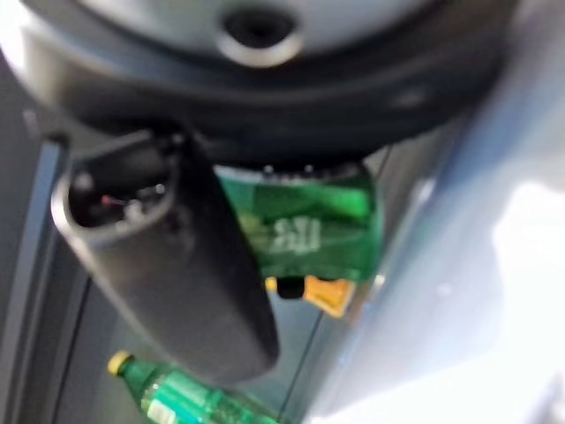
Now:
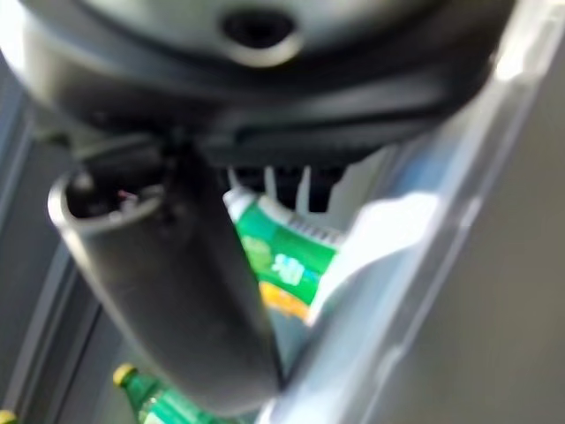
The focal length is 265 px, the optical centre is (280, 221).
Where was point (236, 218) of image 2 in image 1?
hidden
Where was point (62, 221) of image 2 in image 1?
on the gripper
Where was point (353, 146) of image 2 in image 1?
on the gripper
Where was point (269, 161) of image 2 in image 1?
on the gripper
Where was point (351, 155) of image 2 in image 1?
on the gripper
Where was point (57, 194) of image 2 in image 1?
on the gripper
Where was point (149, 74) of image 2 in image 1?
on the gripper
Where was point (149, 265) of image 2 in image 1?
on the gripper
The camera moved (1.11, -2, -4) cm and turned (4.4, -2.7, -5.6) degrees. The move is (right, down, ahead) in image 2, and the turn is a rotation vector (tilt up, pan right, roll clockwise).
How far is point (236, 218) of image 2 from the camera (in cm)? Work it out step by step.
Match in image 1: hidden, so can't triangulate
Depth by eye ≈ 14.5 cm
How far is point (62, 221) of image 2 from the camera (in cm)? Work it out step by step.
Match in image 1: it moves with the camera, so can't triangulate
Depth by eye ≈ 4.8 cm
